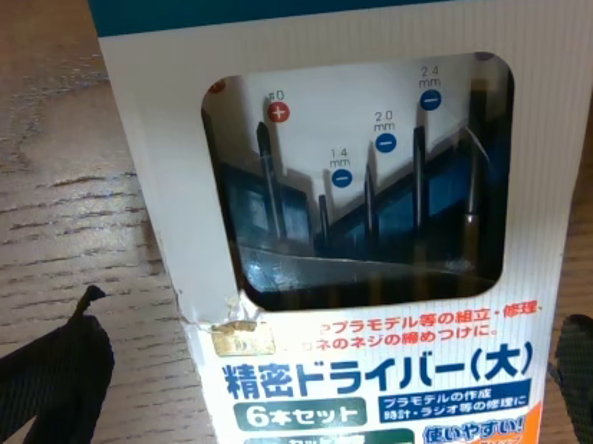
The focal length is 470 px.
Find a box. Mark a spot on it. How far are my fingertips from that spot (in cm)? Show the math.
Where the fingertips would meet: pixel (327, 354), depth ≈ 9.5 cm
Box: pixel (302, 86), depth ≈ 8.8 cm
Ahead = object depth - fingertip depth = 8.8 - 9.5 = -0.7 cm
Right of the fingertips ≈ -0.5 cm
Down from the fingertips ≈ -5.3 cm
Straight-line distance = sqrt(ahead^2 + right^2 + down^2) = sqrt((-0.7)^2 + (-0.5)^2 + (-5.3)^2) = 5.4 cm
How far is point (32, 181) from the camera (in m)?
0.10
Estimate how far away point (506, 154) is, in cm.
7.9
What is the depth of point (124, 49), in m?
0.07
